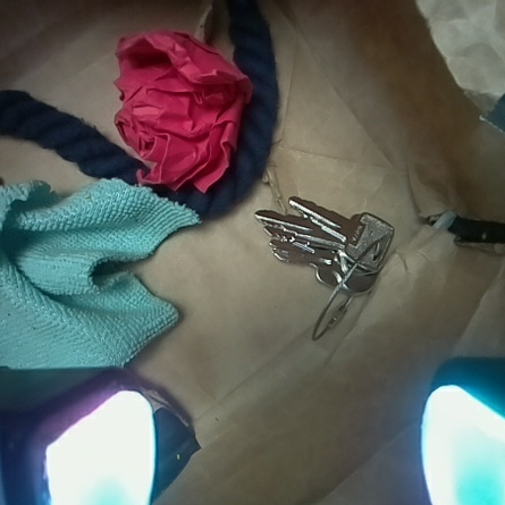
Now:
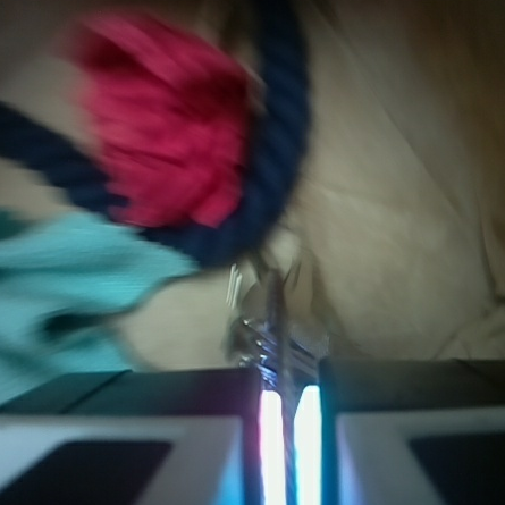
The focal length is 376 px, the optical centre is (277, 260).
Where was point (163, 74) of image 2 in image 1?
[183, 73]
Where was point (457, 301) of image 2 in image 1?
[394, 228]
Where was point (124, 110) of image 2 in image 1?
[150, 100]
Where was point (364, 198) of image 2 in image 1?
[321, 156]
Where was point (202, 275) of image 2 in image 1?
[202, 225]
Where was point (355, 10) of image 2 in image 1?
[305, 8]
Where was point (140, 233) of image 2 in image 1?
[160, 193]
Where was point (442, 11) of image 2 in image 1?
[370, 12]
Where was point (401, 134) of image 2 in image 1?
[345, 105]
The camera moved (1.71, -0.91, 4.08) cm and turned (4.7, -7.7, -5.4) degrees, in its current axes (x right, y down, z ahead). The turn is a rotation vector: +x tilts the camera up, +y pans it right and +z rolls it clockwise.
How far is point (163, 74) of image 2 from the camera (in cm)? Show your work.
Match in image 1: (183, 73)
Lens distortion: too large to triangulate
Estimated depth ≈ 8.1 cm
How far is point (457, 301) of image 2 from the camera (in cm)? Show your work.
Match in image 1: (394, 228)
Lens distortion: small
Corrected for the turn = (394, 228) rotated by (-4.7, 7.7, 5.4) degrees = (453, 272)
Disparity in y = 272 - 301 = -29 px
Pixels from centre = 272 - 260 = 12 px
Depth = (focal length × move down - pixels from centre × move ahead) / disparity = (376 × (-0.91) - 12 × 4.08) / (-29) = (-342.16 - 48.96) / (-29) = -391.12 / (-29) = 13.5 cm
